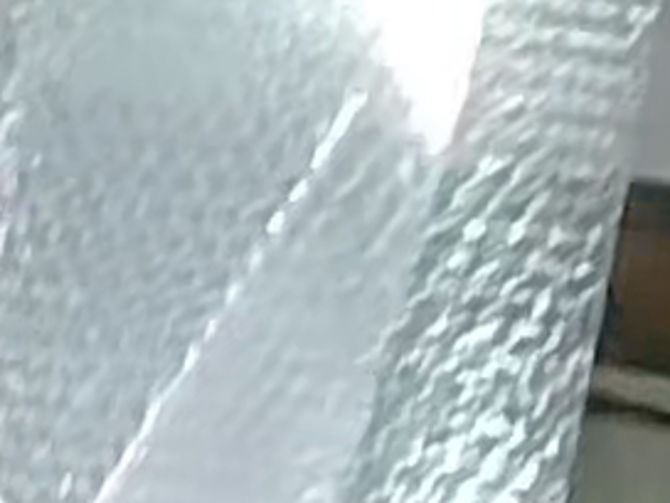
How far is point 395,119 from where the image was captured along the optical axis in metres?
0.576

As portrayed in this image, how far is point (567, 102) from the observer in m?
0.597

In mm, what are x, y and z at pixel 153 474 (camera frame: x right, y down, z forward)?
(-58, 72, 579)

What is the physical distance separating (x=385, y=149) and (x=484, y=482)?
110 mm

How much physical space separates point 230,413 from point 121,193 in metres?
0.086

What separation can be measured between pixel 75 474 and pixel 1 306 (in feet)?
0.209

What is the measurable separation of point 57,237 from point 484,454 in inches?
6.34

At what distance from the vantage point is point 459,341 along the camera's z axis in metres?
0.586

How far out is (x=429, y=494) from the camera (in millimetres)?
578

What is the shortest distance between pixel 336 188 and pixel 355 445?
0.082 metres

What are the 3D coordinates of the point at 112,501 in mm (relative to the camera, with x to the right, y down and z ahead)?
(-72, 81, 581)

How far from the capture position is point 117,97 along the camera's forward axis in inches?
24.08

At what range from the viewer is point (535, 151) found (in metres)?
0.593

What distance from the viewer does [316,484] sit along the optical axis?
0.578 meters

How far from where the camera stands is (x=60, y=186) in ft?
2.011

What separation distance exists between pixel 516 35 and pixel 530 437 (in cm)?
13.1

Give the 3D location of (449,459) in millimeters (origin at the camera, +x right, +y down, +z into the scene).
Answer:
(37, 67, 580)

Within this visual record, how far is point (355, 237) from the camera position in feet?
1.902
